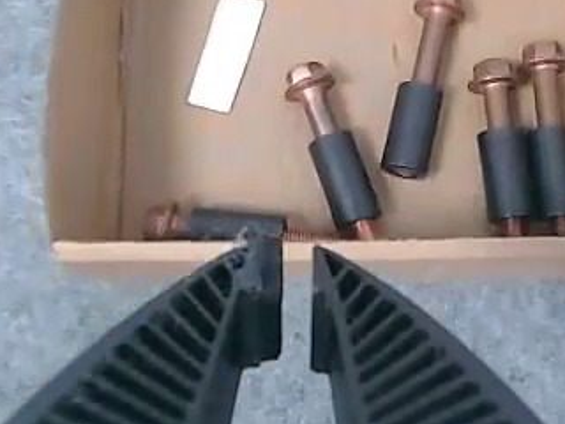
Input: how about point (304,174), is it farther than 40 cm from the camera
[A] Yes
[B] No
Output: B
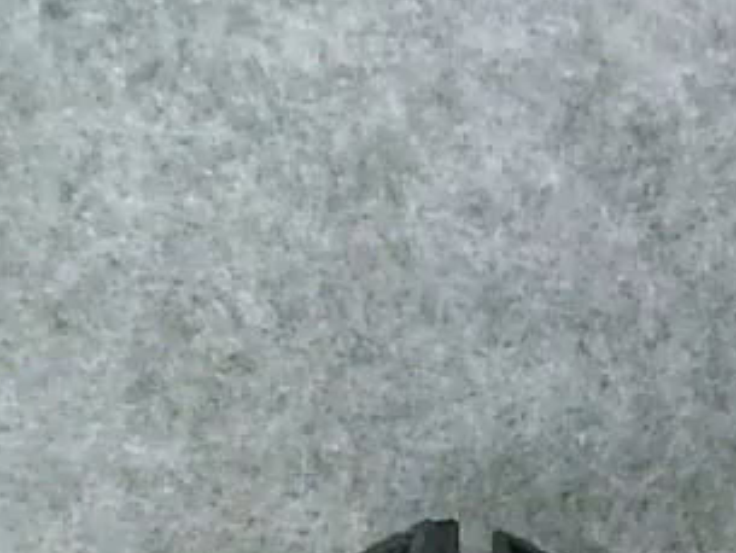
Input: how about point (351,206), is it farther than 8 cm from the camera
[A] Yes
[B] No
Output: A
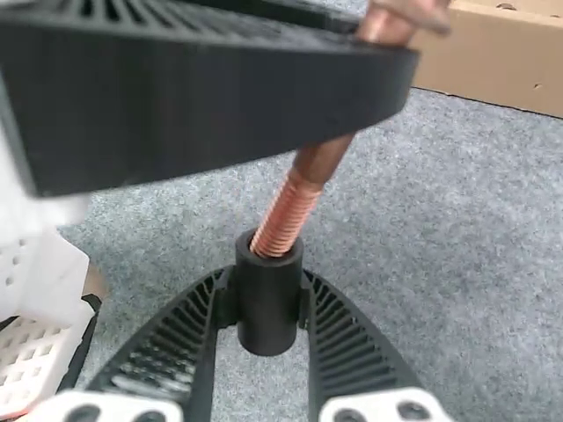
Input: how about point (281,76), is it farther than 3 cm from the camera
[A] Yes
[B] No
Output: A
